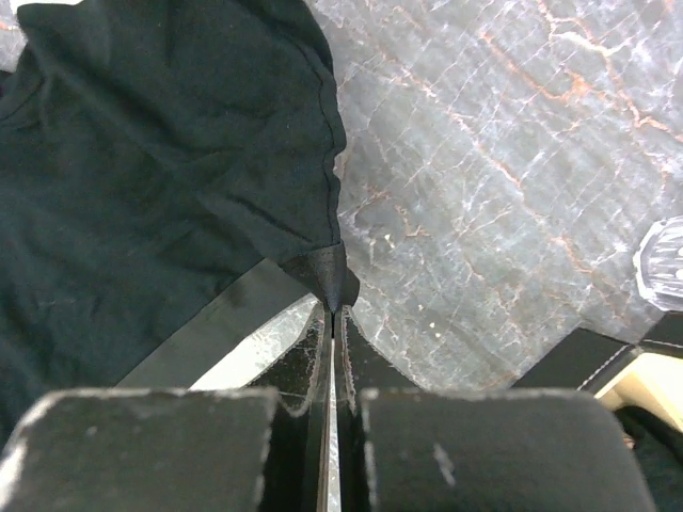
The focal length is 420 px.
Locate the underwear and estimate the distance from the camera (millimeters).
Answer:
(161,160), 211 millimeters

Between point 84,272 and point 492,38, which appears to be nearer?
point 84,272

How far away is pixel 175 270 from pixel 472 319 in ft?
0.58

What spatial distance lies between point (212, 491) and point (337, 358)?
2.67 inches

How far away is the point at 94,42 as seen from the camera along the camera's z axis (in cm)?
20.6

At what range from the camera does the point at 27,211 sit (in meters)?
0.22

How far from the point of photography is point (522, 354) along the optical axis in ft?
0.86

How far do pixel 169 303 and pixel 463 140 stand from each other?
0.646ft

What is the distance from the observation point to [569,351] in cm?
25.1

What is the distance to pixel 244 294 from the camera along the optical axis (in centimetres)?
23.5

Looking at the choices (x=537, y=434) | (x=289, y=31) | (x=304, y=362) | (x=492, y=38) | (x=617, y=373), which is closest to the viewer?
(x=537, y=434)

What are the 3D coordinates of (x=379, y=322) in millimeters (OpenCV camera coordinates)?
(24, 40, 253)

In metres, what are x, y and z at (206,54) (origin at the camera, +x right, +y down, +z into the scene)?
(-0.063, -0.096, 0.198)

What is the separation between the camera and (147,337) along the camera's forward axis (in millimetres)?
237

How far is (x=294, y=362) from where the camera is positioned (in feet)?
0.31

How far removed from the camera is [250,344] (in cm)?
24.5

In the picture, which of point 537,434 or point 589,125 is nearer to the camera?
point 537,434

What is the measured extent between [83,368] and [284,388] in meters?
0.21
